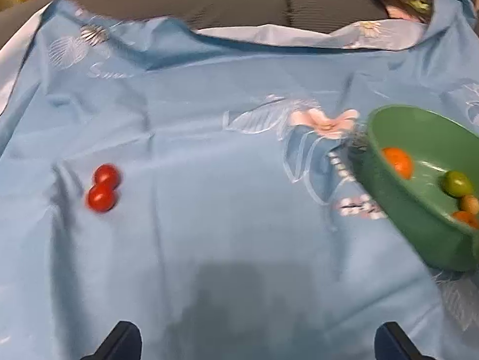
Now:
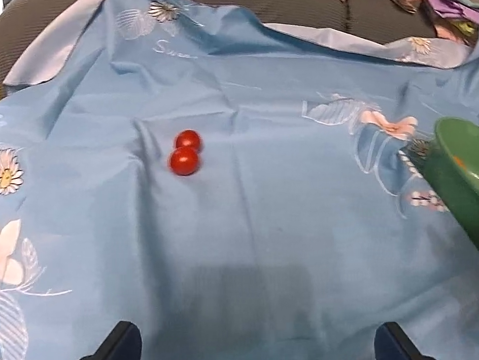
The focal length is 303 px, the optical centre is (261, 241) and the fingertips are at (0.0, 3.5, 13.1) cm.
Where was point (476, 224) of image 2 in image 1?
[416, 230]
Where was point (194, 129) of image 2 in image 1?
[111, 162]
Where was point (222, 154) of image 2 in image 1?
[140, 183]
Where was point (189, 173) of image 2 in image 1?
[107, 209]
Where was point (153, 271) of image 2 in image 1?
[64, 320]
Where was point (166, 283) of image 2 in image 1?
[79, 329]
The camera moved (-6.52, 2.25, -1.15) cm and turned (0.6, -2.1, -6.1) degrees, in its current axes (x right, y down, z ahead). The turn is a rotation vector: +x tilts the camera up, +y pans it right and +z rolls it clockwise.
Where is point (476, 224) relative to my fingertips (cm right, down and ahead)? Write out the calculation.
Match in image 1: (416, 230)
Lens distortion: too large to triangulate
Depth ~ 23.2 cm
Right of the camera ~ 20.2 cm
Down from the camera ~ -1.6 cm
Offset = (right, down, depth) - fingertips = (20.2, -1.6, 23.2) - (0.0, 3.5, 13.1) = (20.2, -5.1, 10.1) cm
Would the fingertips close on that exact spot? no
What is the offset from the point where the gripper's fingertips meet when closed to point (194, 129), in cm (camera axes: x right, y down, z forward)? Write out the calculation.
Match in image 1: (111, 162)
Lens distortion: too large to triangulate
Depth ~ 30.6 cm
Right of the camera ~ -7.2 cm
Down from the camera ~ -12.1 cm
Offset = (right, down, depth) - fingertips = (-7.2, -12.1, 30.6) - (0.0, 3.5, 13.1) = (-7.2, -15.6, 17.5) cm
Would the fingertips close on that exact spot? no
